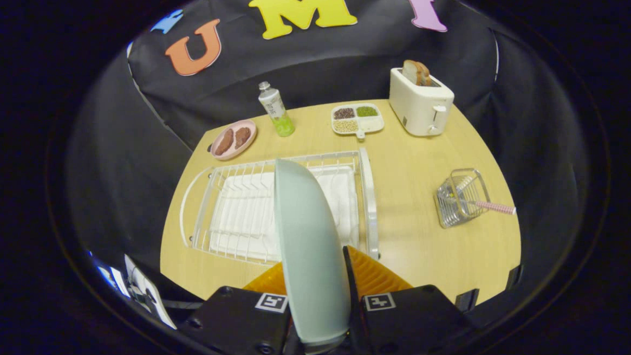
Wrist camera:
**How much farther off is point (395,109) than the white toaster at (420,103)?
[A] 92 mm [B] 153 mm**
B

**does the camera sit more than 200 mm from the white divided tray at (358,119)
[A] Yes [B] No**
A

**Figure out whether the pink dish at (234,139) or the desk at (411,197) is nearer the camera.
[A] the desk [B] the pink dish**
A

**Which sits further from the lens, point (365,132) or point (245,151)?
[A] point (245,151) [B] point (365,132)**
A

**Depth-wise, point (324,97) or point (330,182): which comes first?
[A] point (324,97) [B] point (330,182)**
B

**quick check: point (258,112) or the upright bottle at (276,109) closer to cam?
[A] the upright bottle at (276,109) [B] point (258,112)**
A

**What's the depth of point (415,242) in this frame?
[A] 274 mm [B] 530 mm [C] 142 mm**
A

